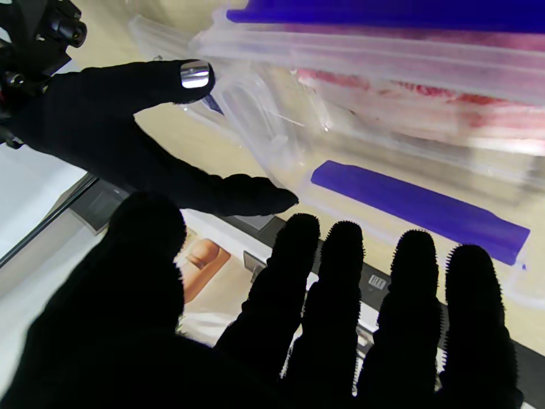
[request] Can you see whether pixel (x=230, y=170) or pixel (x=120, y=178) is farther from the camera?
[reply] pixel (x=230, y=170)
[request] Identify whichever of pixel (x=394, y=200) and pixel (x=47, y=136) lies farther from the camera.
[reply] pixel (x=394, y=200)
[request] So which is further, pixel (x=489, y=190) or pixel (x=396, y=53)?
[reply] pixel (x=489, y=190)
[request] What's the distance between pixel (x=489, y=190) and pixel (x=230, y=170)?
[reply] 370 millimetres
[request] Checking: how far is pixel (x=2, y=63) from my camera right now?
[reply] 179 millimetres
